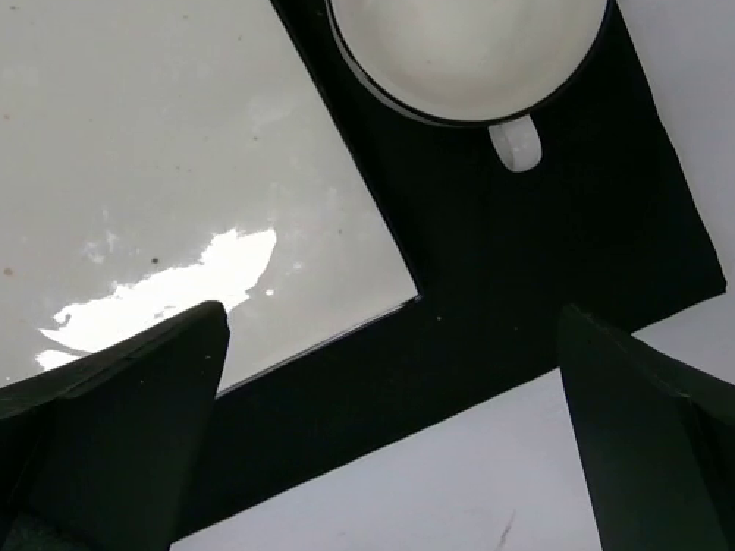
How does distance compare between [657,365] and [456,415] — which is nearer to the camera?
[657,365]

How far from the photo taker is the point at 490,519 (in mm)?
322

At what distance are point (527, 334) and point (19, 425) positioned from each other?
0.24 metres

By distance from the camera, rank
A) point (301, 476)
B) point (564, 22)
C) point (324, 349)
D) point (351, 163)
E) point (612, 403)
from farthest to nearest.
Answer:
point (301, 476) > point (324, 349) > point (351, 163) > point (564, 22) > point (612, 403)

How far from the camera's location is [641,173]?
258mm

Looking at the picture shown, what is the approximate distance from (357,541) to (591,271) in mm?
195

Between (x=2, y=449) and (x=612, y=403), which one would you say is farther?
(x=612, y=403)

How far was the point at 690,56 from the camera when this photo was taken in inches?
10.07

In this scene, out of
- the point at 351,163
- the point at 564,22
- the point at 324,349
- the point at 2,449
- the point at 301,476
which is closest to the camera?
the point at 2,449

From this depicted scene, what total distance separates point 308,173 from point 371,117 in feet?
0.12

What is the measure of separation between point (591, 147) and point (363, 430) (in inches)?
7.00

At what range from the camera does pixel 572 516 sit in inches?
12.68

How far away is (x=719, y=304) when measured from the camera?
288 millimetres

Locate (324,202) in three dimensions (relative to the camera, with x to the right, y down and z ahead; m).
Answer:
(-0.019, -0.033, 0.259)

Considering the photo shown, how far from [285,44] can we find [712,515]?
0.23 m

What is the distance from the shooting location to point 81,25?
0.799 ft

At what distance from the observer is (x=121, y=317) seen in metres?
0.28

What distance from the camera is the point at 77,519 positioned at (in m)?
0.09

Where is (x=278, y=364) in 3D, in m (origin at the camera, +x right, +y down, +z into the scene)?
(-0.042, 0.042, 0.280)

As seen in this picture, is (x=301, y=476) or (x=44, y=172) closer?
(x=44, y=172)

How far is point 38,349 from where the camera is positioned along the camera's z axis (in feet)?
0.92

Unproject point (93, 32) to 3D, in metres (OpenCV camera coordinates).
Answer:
(-0.115, -0.102, 0.244)
